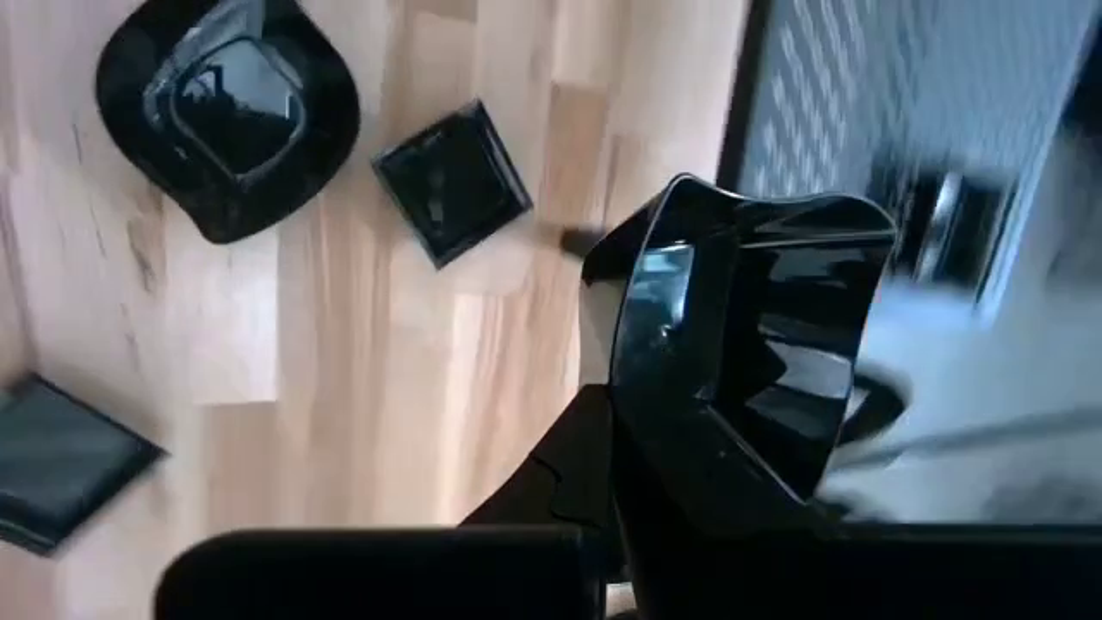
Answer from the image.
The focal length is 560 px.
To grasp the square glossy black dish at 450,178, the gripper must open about 6.2 cm.
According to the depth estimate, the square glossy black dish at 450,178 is 28.6 cm from the camera.
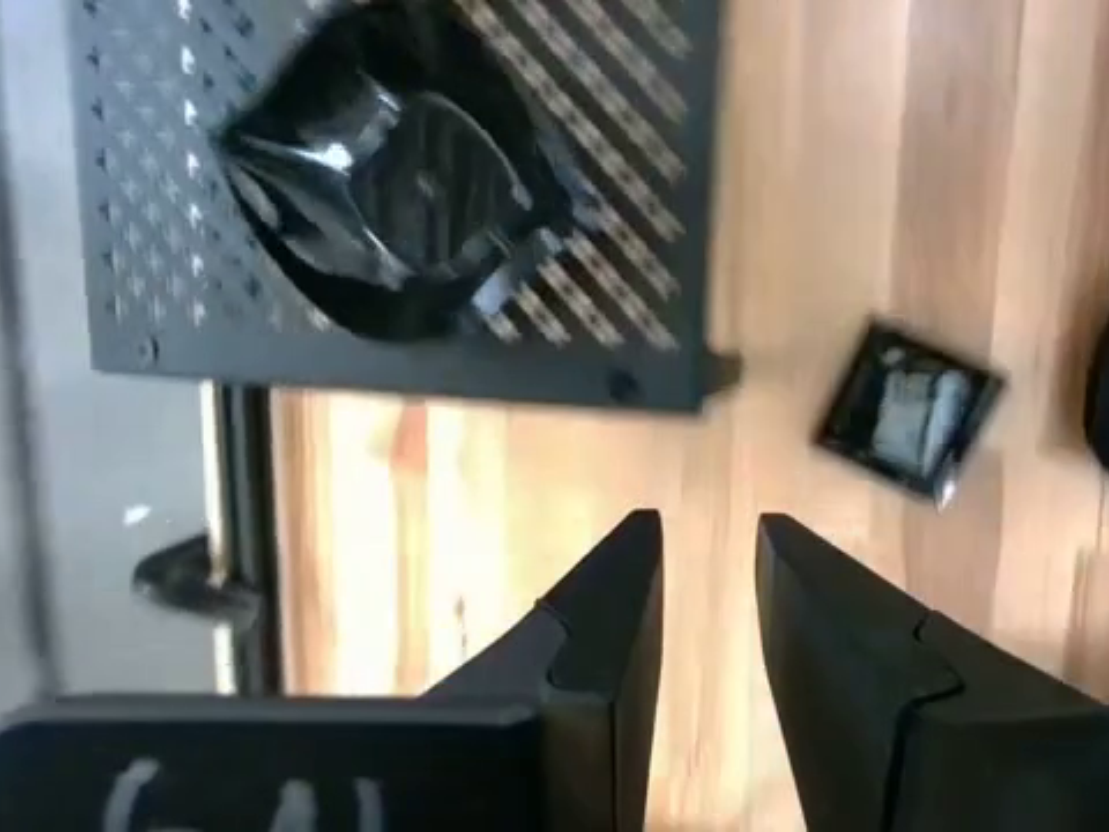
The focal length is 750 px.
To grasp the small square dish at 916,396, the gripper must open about 6.0 cm.
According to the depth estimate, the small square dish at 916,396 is 31.7 cm from the camera.
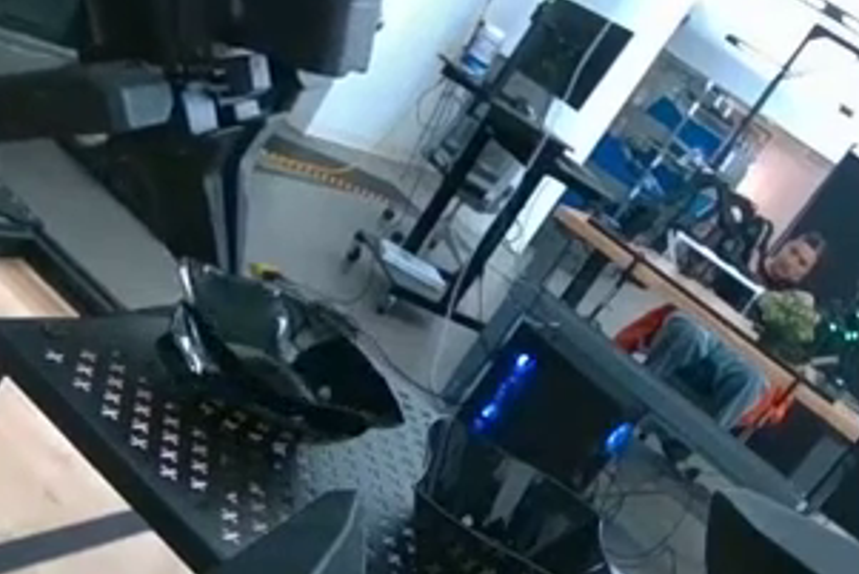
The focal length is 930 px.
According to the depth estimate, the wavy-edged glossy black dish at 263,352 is 37.6 cm from the camera.
